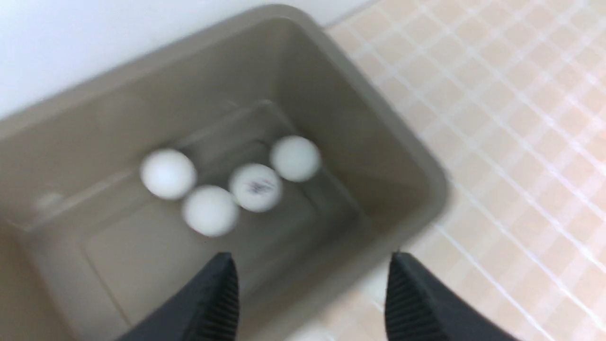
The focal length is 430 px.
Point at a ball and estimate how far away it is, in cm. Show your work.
Position in the image: (209, 209)
Opposite edges: (186, 198), (235, 223)
Size in pixels = √((235 - 186)² + (223 - 198)²) = 55 px
Physical size ≈ 4.3 cm
Distance from the camera = focal length · physical size / size in pixels = 430 · 4.3 / 55 = 33.6 cm
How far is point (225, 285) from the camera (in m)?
0.099
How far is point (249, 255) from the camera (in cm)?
35.5
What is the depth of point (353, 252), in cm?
37.0
